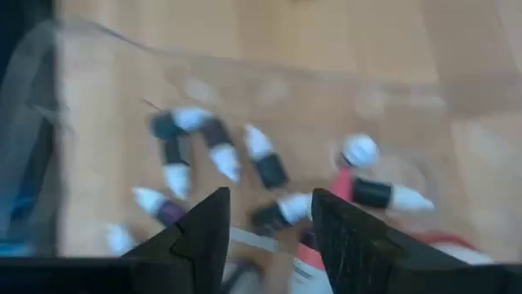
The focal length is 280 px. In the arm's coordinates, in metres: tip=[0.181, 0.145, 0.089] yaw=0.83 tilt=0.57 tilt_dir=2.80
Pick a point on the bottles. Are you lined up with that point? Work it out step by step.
Bottles: at (263, 164)
Where the gripper would land: (290, 201)
Offset right in the image: about -0.020 m
Offset up in the image: about 0.026 m
Image right, in the arm's axes = (cos(yaw), sin(yaw)) = (cos(0.83), sin(0.83)) = (0.675, 0.738)
Image up, in the arm's axes = (-sin(yaw), cos(yaw)) = (-0.738, 0.675)
Move = offset right * image right + offset up * image up = -0.020 * (0.675, 0.738) + 0.026 * (-0.738, 0.675) = (-0.033, 0.003) m
Goal = tip + move = (0.181, 0.145) + (-0.033, 0.003) = (0.148, 0.148) m
Length of the move = sqrt((-0.033)^2 + 0.003^2) = 0.033 m
Lined up (within 0.02 m)? 0.033 >= 0.02, so no
